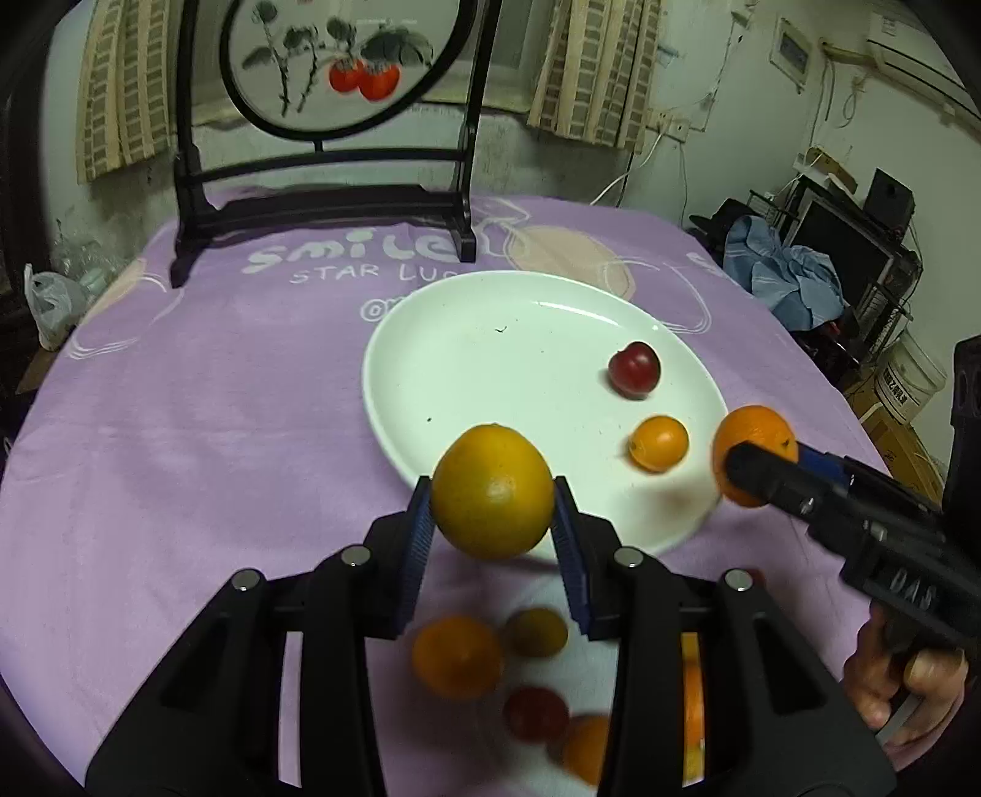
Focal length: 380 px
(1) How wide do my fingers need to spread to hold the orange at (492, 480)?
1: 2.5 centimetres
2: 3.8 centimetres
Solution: 2
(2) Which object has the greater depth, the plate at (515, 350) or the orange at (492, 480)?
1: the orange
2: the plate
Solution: 2
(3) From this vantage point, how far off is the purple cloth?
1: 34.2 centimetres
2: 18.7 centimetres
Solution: 2
